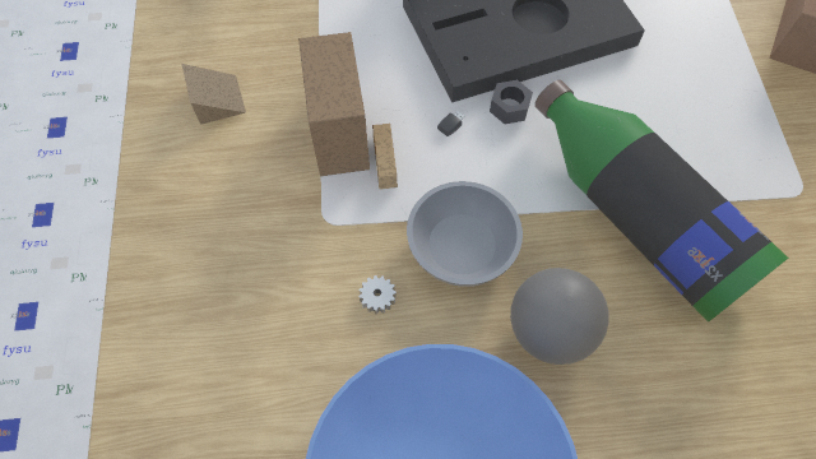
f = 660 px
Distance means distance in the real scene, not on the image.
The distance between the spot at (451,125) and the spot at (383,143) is 2.5 in.
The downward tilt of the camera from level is 63°.
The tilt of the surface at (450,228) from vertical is 90°.
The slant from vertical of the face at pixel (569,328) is 56°.
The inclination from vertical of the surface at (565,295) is 84°.
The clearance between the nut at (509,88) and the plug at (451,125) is 0.9 in.
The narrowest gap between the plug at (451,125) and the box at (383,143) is 1.6 in.
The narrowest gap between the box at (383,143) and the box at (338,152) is 0.2 in.
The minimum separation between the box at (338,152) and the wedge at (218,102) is 2.3 in.
